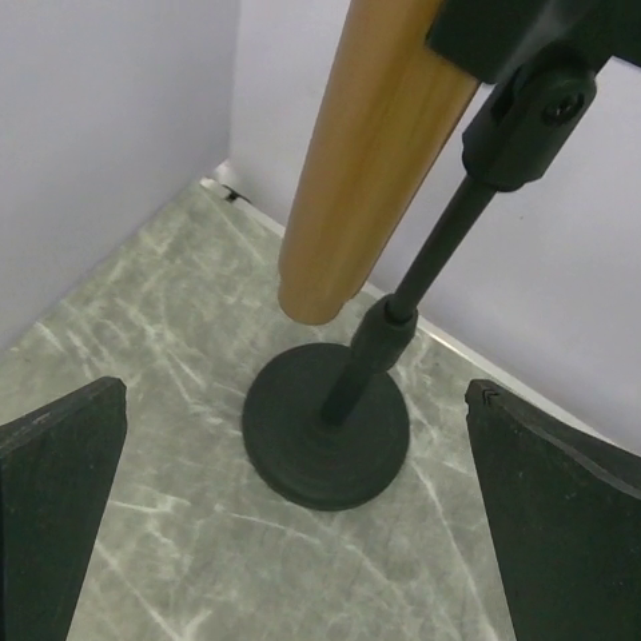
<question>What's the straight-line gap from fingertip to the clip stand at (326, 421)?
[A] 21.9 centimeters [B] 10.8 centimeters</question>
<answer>[A]</answer>
